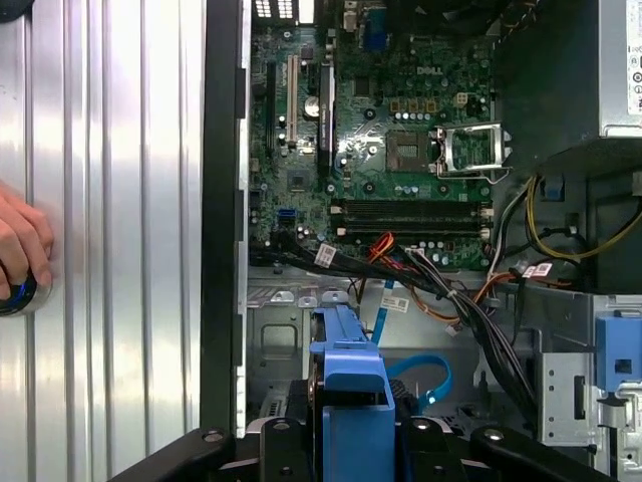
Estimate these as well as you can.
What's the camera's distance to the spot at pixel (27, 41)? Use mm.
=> 413
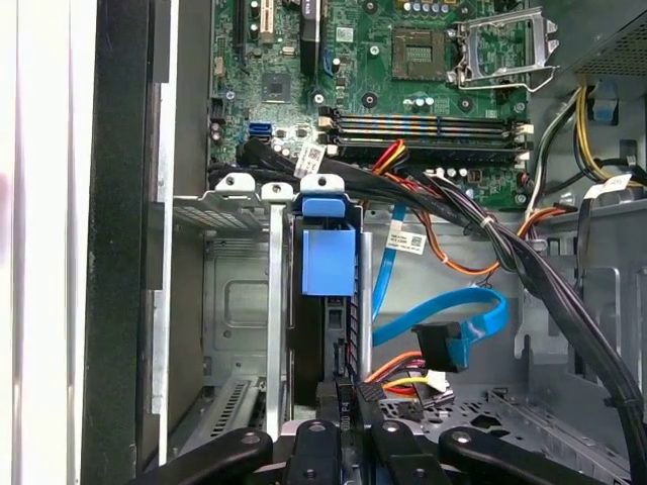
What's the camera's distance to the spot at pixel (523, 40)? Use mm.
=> 311
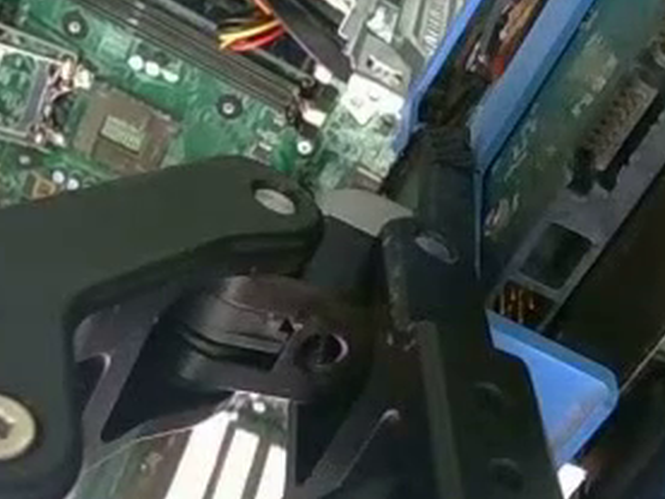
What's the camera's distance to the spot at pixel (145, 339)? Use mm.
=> 97
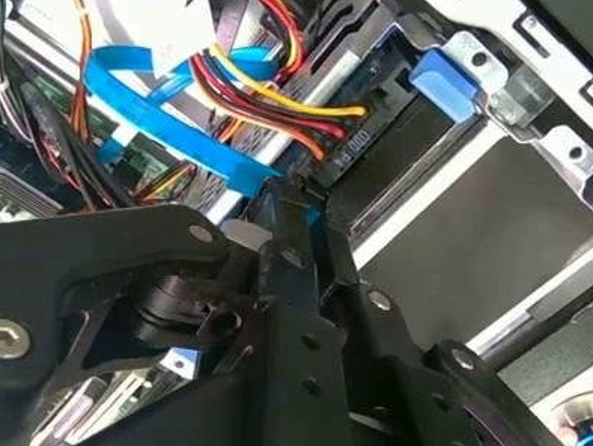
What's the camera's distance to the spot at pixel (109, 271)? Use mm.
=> 88
